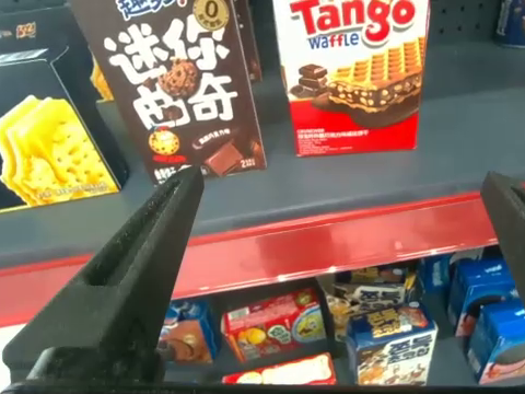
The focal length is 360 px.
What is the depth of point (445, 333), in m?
0.606
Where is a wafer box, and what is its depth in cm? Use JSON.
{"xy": [352, 71], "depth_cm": 25.1}
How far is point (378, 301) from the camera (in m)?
0.527
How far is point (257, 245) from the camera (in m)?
0.242
